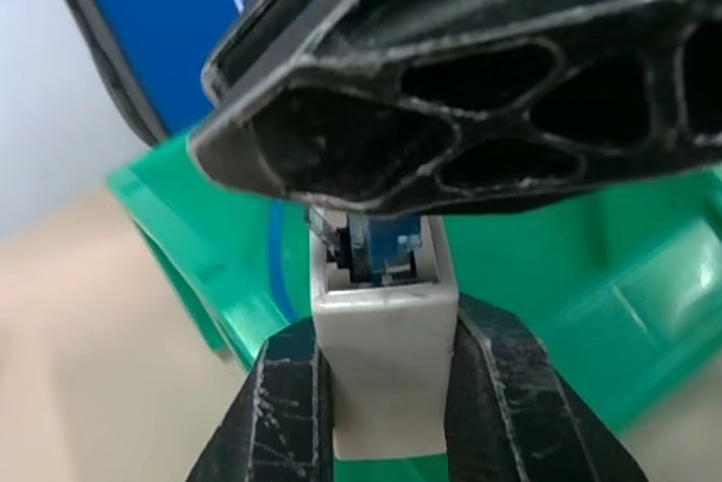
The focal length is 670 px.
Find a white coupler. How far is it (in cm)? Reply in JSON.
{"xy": [381, 349], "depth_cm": 8.3}
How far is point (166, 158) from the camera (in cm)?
24.0
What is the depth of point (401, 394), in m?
0.088
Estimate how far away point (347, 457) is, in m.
0.097
